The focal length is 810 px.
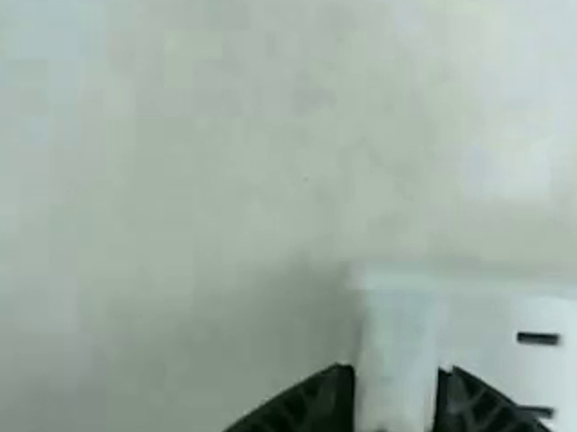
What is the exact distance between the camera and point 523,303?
0.418 ft

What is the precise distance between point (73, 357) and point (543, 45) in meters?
0.098

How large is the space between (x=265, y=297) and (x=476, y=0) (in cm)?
6.3

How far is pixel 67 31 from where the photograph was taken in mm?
150

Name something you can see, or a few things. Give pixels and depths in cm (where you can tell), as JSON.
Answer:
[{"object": "white outlet socket", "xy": [567, 364], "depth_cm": 12.7}, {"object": "white plug", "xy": [395, 333]}]

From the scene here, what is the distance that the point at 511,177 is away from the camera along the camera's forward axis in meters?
0.139

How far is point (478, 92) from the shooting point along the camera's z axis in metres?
0.141

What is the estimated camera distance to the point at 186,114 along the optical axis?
14.7cm

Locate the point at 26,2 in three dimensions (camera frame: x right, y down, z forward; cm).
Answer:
(-4.4, -3.6, 15.2)

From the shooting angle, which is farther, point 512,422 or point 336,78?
point 336,78

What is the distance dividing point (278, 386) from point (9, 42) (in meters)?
0.075

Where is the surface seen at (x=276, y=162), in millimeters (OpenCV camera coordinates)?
(-2, -9, 145)

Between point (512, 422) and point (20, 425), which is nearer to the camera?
point (512, 422)

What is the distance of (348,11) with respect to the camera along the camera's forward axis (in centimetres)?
14.5

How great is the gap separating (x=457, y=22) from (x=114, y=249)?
7.1 cm

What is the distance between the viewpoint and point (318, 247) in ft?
0.468

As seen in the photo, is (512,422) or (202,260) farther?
(202,260)

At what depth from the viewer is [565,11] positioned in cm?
13.9
